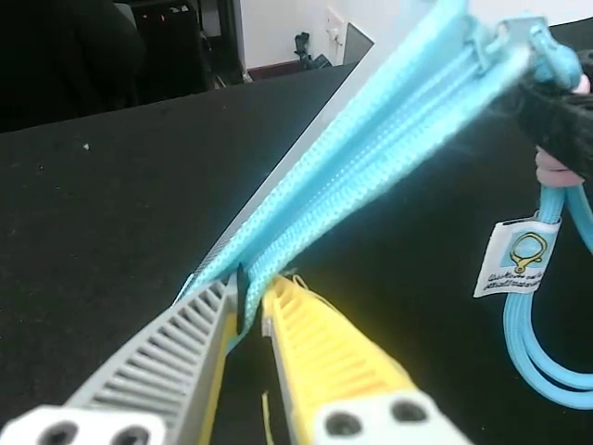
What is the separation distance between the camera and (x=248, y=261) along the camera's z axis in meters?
0.127

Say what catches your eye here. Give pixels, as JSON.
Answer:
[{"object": "small tag", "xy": [514, 256]}]

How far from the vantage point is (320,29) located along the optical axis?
5.327 ft

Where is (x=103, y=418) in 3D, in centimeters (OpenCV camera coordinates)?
(-3.1, 3.4, 7.1)

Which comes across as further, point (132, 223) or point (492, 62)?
point (132, 223)

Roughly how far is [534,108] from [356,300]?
179 millimetres

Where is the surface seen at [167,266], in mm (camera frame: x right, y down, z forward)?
(-88, 36, 312)

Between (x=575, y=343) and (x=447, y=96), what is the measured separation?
0.231m

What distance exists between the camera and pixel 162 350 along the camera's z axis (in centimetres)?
9.4

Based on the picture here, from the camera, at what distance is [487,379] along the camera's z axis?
0.243 metres

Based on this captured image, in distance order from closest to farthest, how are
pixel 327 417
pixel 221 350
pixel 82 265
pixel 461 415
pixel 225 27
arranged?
pixel 327 417 → pixel 221 350 → pixel 461 415 → pixel 82 265 → pixel 225 27

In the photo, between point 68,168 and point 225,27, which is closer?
point 68,168

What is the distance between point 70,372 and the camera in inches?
10.09

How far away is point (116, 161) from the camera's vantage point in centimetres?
40.4

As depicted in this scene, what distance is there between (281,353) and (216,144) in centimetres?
34.7

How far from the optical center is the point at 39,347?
0.883ft

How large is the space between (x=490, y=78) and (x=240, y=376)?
8.14 inches

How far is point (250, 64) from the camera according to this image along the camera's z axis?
65.83 inches
